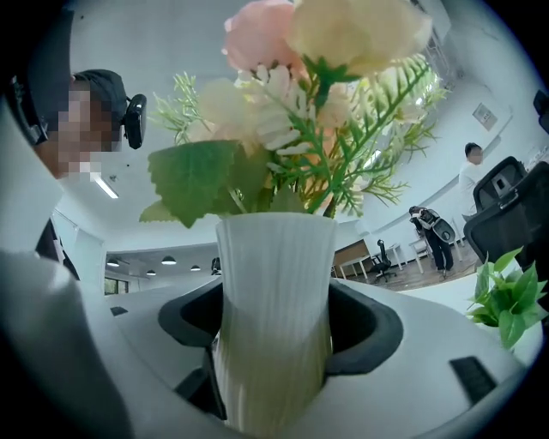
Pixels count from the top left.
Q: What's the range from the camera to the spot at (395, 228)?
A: The estimated depth of the spot at (395, 228) from the camera is 330.6 cm.
